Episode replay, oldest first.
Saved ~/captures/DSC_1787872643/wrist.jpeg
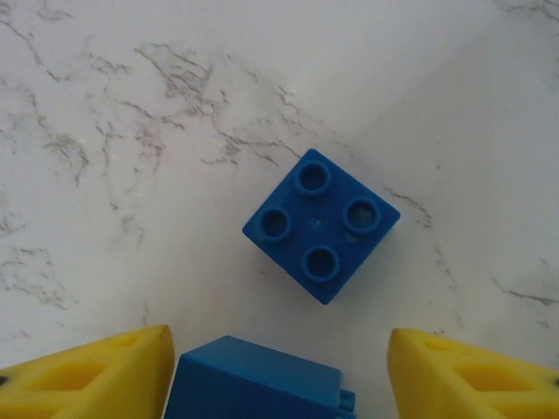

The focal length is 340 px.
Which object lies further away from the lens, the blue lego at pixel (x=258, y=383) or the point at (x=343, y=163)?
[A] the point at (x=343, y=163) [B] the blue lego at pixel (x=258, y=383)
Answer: A
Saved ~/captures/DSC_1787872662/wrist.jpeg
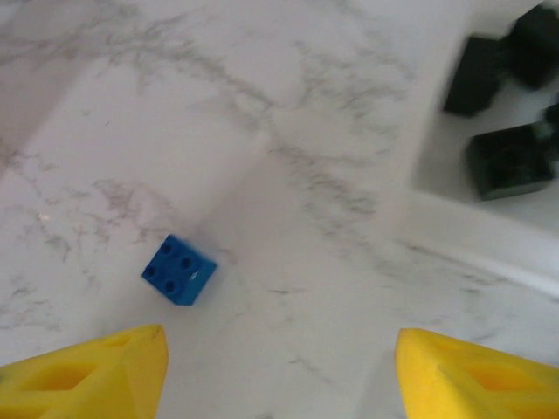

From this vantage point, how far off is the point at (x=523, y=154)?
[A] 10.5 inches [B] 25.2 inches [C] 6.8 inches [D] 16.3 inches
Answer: C
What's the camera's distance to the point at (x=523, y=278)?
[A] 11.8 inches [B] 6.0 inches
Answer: B
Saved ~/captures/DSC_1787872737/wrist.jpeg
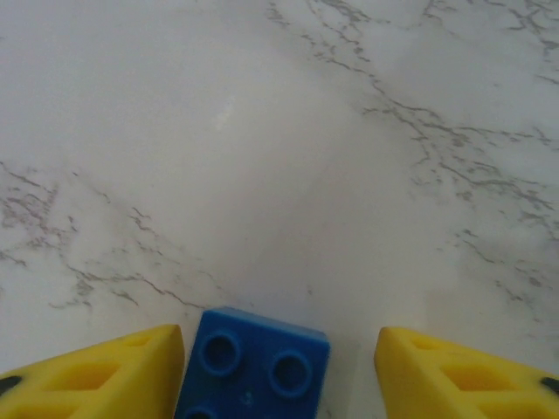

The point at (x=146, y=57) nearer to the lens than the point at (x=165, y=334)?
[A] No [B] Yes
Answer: A
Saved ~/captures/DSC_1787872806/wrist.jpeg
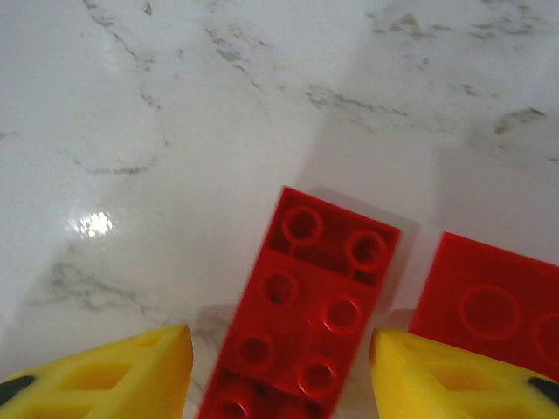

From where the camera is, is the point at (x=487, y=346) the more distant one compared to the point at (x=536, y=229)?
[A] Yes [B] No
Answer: B
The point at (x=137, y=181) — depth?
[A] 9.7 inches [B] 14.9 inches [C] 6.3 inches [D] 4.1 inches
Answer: D
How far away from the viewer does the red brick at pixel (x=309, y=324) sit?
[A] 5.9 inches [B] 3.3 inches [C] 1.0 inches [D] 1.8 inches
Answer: B
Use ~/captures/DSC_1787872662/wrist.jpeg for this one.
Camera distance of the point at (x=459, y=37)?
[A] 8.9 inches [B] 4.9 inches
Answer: A
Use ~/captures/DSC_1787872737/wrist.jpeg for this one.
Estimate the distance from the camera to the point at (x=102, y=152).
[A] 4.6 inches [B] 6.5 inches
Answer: A
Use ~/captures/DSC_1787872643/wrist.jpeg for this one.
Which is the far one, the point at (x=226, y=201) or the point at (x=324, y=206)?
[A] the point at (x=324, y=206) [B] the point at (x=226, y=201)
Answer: B
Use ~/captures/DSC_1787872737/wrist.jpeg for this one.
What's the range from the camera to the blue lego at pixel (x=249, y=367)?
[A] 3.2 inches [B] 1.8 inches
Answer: A
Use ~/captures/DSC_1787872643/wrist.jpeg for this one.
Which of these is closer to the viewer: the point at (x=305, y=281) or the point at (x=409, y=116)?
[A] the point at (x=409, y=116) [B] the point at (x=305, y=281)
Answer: B
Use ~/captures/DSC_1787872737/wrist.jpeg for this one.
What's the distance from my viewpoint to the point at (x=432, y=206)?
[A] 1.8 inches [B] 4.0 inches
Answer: B
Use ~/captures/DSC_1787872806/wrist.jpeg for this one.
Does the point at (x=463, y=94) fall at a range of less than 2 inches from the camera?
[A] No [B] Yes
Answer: A
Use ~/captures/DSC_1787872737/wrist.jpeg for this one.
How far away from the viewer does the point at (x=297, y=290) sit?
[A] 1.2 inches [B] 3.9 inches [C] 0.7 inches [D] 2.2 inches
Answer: B
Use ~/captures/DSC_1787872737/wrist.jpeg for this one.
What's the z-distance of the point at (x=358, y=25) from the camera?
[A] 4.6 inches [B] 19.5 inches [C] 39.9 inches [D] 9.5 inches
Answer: A
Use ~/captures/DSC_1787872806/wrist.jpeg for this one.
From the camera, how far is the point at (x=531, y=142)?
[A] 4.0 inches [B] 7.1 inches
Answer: A
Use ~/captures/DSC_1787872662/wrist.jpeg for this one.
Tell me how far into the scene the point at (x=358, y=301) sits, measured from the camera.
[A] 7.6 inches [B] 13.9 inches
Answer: A
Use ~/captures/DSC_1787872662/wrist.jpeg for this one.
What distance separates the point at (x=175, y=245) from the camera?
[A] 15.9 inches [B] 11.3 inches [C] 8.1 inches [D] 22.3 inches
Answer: C
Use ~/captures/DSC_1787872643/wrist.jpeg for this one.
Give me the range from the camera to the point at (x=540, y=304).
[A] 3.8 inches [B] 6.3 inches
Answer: A
